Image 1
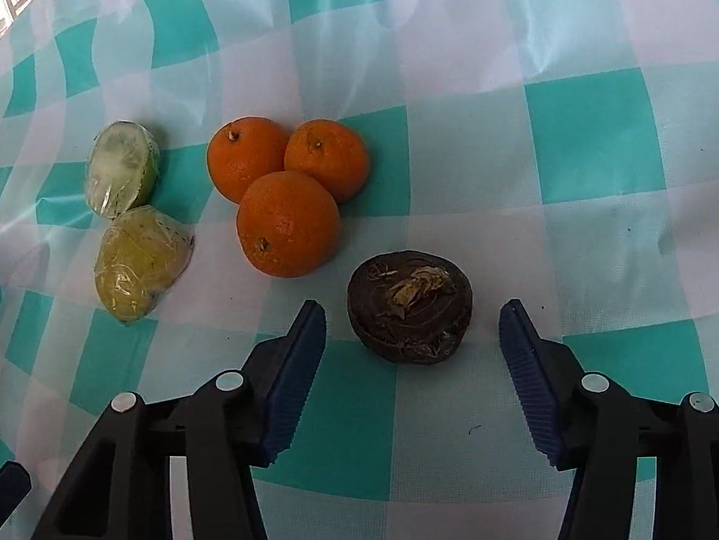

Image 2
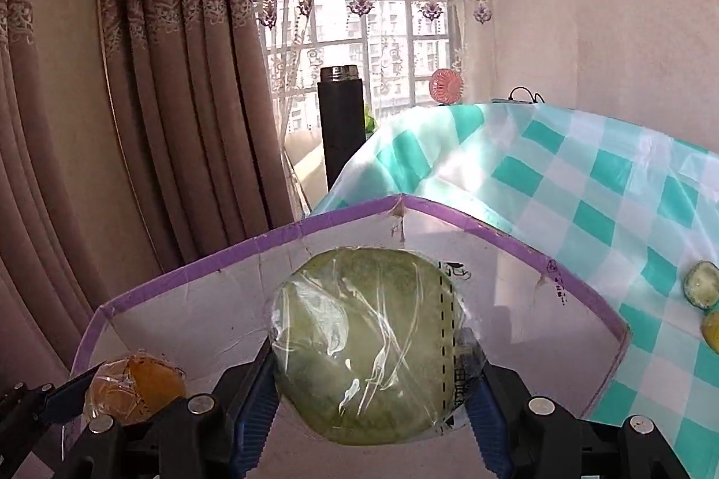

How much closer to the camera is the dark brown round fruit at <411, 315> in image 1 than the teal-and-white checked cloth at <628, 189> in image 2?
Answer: 28.8 centimetres
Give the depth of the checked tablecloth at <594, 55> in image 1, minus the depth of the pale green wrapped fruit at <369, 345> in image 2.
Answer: 5.3 centimetres
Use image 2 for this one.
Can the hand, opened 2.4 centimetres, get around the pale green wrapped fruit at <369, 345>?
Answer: no
